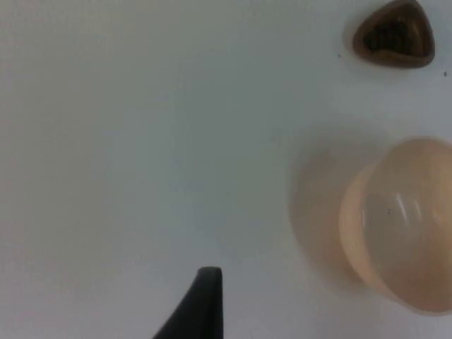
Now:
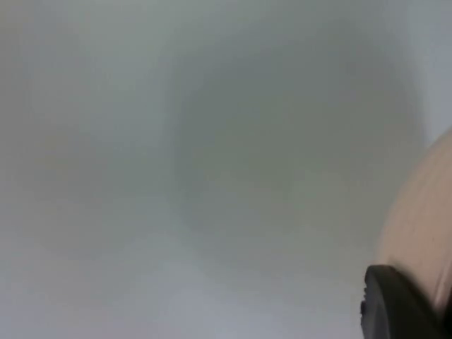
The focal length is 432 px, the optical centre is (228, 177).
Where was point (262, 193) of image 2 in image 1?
[288, 179]
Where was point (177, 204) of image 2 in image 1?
[247, 180]
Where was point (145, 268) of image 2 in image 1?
[232, 212]
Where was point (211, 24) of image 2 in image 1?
[261, 94]
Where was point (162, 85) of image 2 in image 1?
[239, 122]
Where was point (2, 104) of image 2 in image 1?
[169, 126]
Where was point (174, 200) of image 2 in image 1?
[245, 178]
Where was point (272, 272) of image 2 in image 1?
[296, 222]
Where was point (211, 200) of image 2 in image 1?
[263, 180]
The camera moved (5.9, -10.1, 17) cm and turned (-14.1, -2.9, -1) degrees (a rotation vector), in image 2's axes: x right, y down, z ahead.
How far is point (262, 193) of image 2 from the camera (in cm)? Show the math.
Match in image 1: (288, 179)
Lens distortion: small
Without the rotation = (288, 179) rotated by (14.1, 2.9, 1) degrees = (314, 71)
Shift in y = 71 − 193 = -122 px
Pixels from centre = 71 − 177 = -106 px
Depth = (focal length × move down − pixels from centre × move ahead) / shift = (432 × (-10.1) − (-106) × 17) / (-122) = (-4363.2 − (-1802)) / (-122) = -2561.2 / (-122) = 21.0 cm
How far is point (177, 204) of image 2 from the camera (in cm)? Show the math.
Match in image 1: (247, 180)
Lens distortion: small
Without the rotation = (247, 180) rotated by (14.1, 2.9, 1) degrees = (271, 72)
Shift in y = 72 − 204 = -132 px
Pixels from centre = 72 − 177 = -105 px
Depth = (focal length × move down − pixels from centre × move ahead) / shift = (432 × (-10.1) − (-105) × 17) / (-132) = (-4363.2 − (-1785)) / (-132) = -2578.2 / (-132) = 19.5 cm
